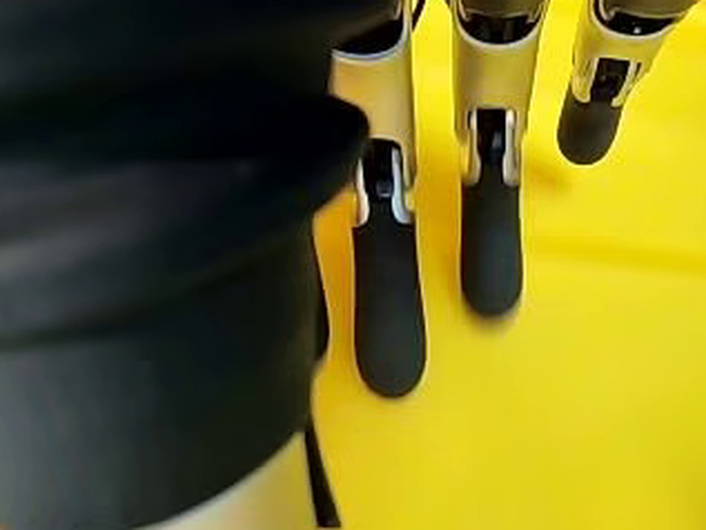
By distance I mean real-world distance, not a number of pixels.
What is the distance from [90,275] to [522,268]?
12.7 centimetres

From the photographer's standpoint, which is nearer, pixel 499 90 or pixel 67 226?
pixel 67 226

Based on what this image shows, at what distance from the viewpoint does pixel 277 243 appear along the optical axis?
0.190 feet

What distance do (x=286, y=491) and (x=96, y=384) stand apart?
0.082ft

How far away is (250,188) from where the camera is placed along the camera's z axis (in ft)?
0.175

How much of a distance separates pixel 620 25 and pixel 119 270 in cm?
10.1

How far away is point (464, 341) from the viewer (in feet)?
0.564

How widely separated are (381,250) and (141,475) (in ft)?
0.307

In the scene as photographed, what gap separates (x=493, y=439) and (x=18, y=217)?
5.55 inches

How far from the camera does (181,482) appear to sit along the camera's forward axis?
0.205 ft

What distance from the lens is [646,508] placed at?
0.590 feet

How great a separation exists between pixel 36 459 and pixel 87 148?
26 millimetres

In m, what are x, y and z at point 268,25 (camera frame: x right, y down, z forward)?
(-0.006, -0.018, 0.051)

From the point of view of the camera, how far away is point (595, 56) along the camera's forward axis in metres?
0.127

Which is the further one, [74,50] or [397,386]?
[397,386]

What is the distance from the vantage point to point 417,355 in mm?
155

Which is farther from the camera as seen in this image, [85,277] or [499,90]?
[499,90]

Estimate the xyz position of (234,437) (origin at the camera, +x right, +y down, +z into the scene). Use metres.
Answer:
(-0.010, 0.015, 0.064)

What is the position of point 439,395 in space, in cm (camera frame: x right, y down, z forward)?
(2.2, 3.2, 16.8)

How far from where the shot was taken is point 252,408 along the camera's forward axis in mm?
64

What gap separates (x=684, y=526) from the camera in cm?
18.2
